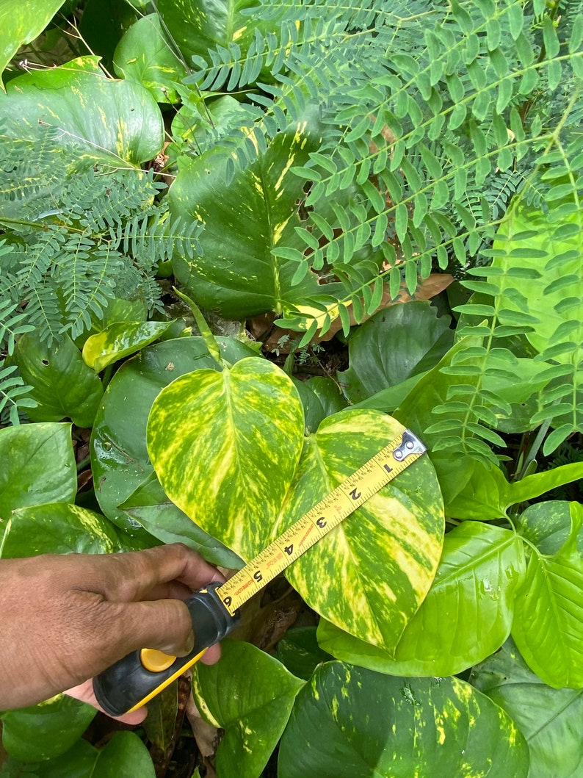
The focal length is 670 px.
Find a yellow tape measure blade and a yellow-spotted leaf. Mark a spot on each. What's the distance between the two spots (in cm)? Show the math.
Yellow tape measure blade: at (321, 519), depth ≈ 40.5 cm
Yellow-spotted leaf: at (368, 538), depth ≈ 39.7 cm
Difference in the image plane ≈ 2.9 cm
Depth difference = 40.5 - 39.7 = 0.8 cm
Distance = √(difference in the image plane² + depth difference²) = √(2.9² + 0.8²) = 3.0 cm
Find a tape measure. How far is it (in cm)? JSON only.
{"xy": [250, 581], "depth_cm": 43.0}
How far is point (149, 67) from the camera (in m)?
0.56
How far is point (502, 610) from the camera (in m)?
0.40
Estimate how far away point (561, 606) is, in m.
0.40
